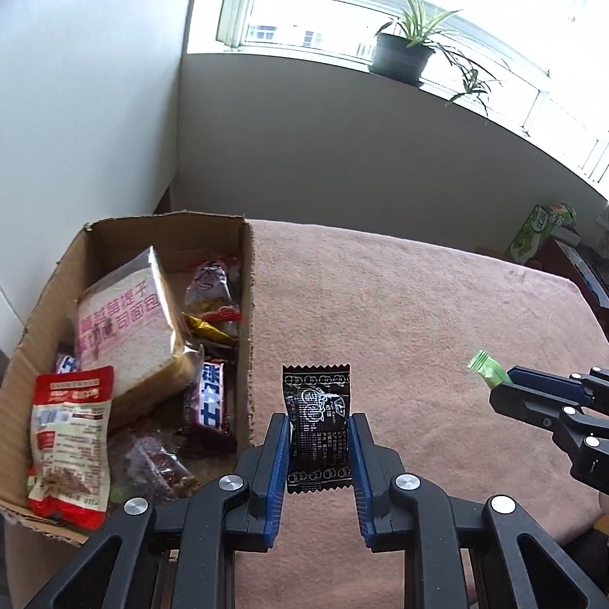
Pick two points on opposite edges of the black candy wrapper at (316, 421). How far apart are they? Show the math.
Actual size ≈ 5.1 cm
Endpoints: (315, 366), (319, 490)
Apparent size = √((319 - 315)² + (490 - 366)²) = 124 px
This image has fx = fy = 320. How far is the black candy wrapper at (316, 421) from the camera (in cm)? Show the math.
Depth = focal length × actual size / apparent size = 320 × 5.1 / 124 = 13.2 cm
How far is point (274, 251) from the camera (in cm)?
33.6
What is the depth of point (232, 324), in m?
0.232
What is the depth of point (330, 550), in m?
0.174
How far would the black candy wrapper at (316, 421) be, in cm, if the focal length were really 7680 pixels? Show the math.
Depth = focal length × actual size / apparent size = 7680 × 5.1 / 124 = 315.9 cm
